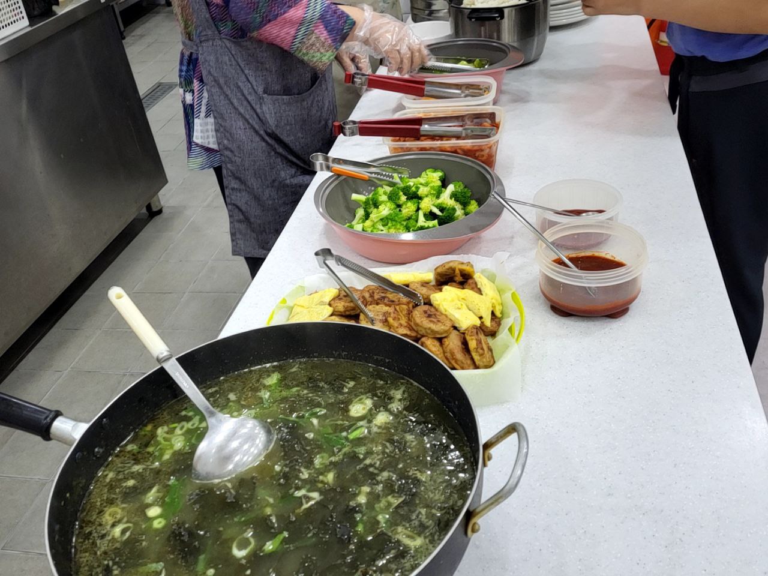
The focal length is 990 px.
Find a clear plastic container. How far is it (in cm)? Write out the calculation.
Pixel: (453, 144)
Edge pixels: (384, 138), (501, 135)
Span in pixels = sqrt((501 - 384)^2 + (138 - 135)^2) = 117 px
Real span ≈ 19.3 cm
Depth = focal length * real span / span in pixels = 990 * 19.3 / 117 = 163.3 cm
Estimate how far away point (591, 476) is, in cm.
117.5
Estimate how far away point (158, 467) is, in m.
1.131
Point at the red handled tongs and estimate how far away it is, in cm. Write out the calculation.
Pixel: (419, 126)
Edge pixels: (333, 128), (494, 126)
Span in pixels = sqrt((494 - 333)^2 + (128 - 126)^2) = 161 px
Real span ≈ 26.9 cm
Depth = focal length * real span / span in pixels = 990 * 26.9 / 161 = 165.4 cm
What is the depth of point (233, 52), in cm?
170.2
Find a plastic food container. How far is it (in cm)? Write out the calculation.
Pixel: (501, 344)
Edge pixels: (294, 282), (518, 346)
Span in pixels = sqrt((518 - 294)^2 + (346 - 282)^2) = 233 px
Real span ≈ 29.8 cm
Depth = focal length * real span / span in pixels = 990 * 29.8 / 233 = 126.6 cm
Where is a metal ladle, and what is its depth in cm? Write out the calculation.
Pixel: (222, 429)
Edge pixels: (112, 287), (247, 468)
Span in pixels = sqrt((247 - 112)^2 + (468 - 287)^2) = 226 px
Real span ≈ 25.5 cm
Depth = focal length * real span / span in pixels = 990 * 25.5 / 226 = 111.7 cm
